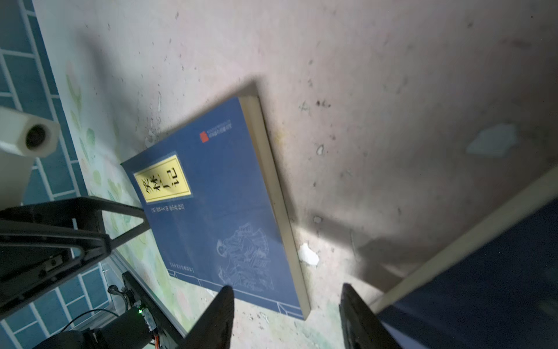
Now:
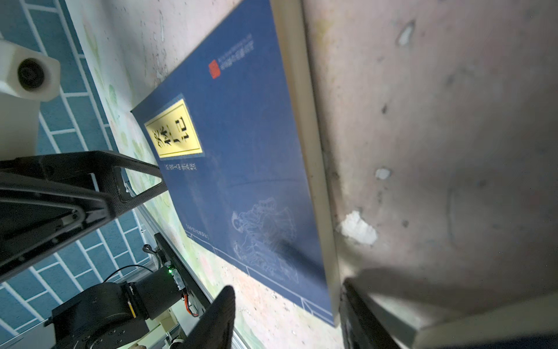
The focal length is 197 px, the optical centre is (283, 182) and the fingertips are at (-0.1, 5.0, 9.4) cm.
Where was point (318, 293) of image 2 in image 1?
[290, 293]
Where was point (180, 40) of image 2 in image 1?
[175, 115]
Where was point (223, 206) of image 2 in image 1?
[209, 237]
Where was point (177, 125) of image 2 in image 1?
[168, 174]
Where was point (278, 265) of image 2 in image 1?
[257, 278]
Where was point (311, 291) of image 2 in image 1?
[284, 293]
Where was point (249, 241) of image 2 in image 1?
[232, 263]
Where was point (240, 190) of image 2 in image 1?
[224, 220]
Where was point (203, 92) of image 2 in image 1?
[194, 151]
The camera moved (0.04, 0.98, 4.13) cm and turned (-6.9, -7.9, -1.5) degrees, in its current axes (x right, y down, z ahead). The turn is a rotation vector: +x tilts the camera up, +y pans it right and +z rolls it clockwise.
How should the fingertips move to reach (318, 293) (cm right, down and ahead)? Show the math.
Match in image 1: (290, 293)
Lens distortion: small, but non-square pixels can throw off triangulation
Depth by eye ≈ 8.9 cm
Right of the camera ≈ 1.6 cm
Down from the camera ≈ 4.7 cm
Offset = (right, down, depth) − fingertips = (1.6, 4.7, 8.9) − (-0.1, 5.0, 9.4) = (1.7, -0.3, -0.5) cm
Between the fingers? yes
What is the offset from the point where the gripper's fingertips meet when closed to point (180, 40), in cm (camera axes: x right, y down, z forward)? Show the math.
Match in image 1: (175, 115)
Lens distortion: small
Without the rotation = (175, 115) rotated by (6.9, 7.9, 1.5) degrees = (206, 90)
Parallax in y = 90 − 40 = 50 px
Pixels from centre = 90 − 182 = -92 px
Depth = (focal length × move down − pixels from centre × move ahead) / parallax = (197 × 0.98 − (-92) × 4.13) / 50 = (193.06 − (-379.96)) / 50 = 573.02 / 50 = 11.5 cm
Right of the camera ≈ -6.0 cm
Down from the camera ≈ -7.8 cm
Offset = (right, down, depth) − fingertips = (-6.0, -7.8, 11.5) − (-0.1, 5.0, 9.4) = (-5.9, -12.8, 2.1) cm
Between the fingers? no
